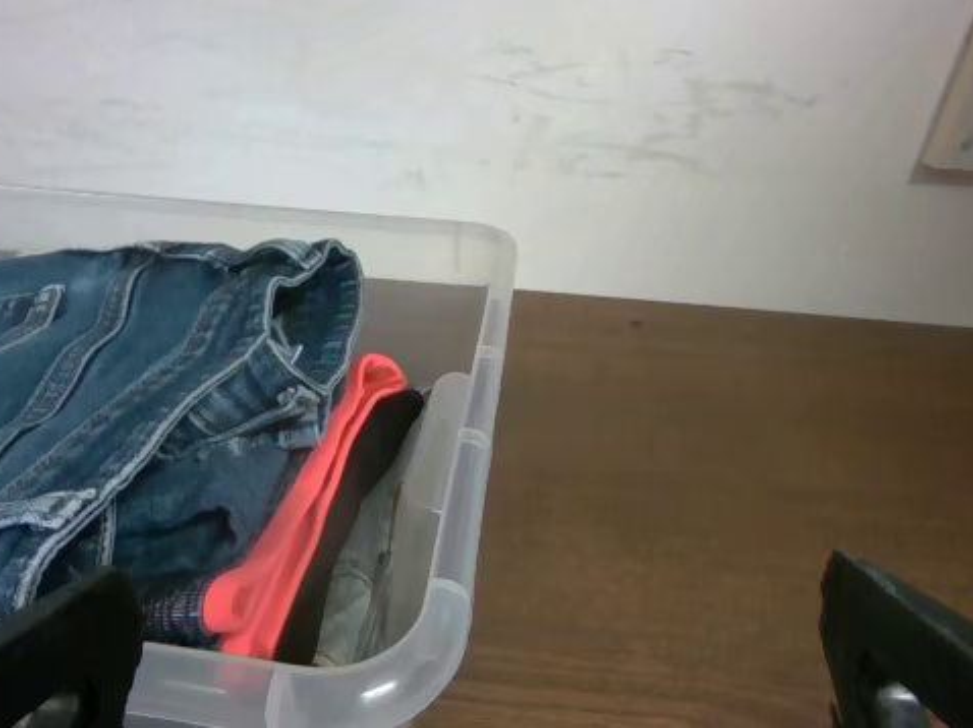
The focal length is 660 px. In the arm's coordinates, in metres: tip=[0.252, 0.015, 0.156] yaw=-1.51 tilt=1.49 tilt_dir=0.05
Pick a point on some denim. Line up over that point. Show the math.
Denim: pixel (125, 474)
Spot straight below the gripper: below the image
Gap right in the image ~ -0.090 m
Gap up in the image ~ 0.082 m
Image right, in the arm's axes = (cos(yaw), sin(yaw)) = (cos(-1.51), sin(-1.51)) = (0.061, -0.998)
Image up, in the arm's axes = (-sin(yaw), cos(yaw)) = (0.998, 0.061)
Move = gap right * image right + gap up * image up = -0.090 * (0.061, -0.998) + 0.082 * (0.998, 0.061) = (0.076, 0.095) m
Goal = tip + move = (0.252, 0.015) + (0.076, 0.095) = (0.328, 0.110) m
Distance to move = sqrt(0.076**2 + 0.095**2) = 0.122 m
Lined up to begin with (within 0.02 m)? 0.122 >= 0.02, so no
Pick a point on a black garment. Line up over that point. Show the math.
Black garment: pixel (373, 450)
Spot straight below the gripper: below the image
Gap right in the image ~ -0.029 m
Gap up in the image ~ 0.166 m
Image right, in the arm's axes = (cos(yaw), sin(yaw)) = (cos(-1.51), sin(-1.51)) = (0.061, -0.998)
Image up, in the arm's axes = (-sin(yaw), cos(yaw)) = (0.998, 0.061)
Move = gap right * image right + gap up * image up = -0.029 * (0.061, -0.998) + 0.166 * (0.998, 0.061) = (0.164, 0.039) m
Goal = tip + move = (0.252, 0.015) + (0.164, 0.039) = (0.416, 0.054) m
Distance to move = sqrt(0.164**2 + 0.039**2) = 0.169 m
Lined up to begin with (within 0.02 m)? 0.169 >= 0.02, so no
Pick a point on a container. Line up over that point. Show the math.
Container: pixel (438, 263)
Spot straight below the gripper: below the image
Gap right in the image ~ -0.004 m
Gap up in the image ~ 0.272 m
Image right, in the arm's axes = (cos(yaw), sin(yaw)) = (cos(-1.51), sin(-1.51)) = (0.061, -0.998)
Image up, in the arm's axes = (-sin(yaw), cos(yaw)) = (0.998, 0.061)
Move = gap right * image right + gap up * image up = -0.004 * (0.061, -0.998) + 0.272 * (0.998, 0.061) = (0.271, 0.021) m
Goal = tip + move = (0.252, 0.015) + (0.271, 0.021) = (0.523, 0.036) m
Distance to move = sqrt(0.271**2 + 0.021**2) = 0.272 m
Lined up to begin with (within 0.02 m)? 0.272 >= 0.02, so no
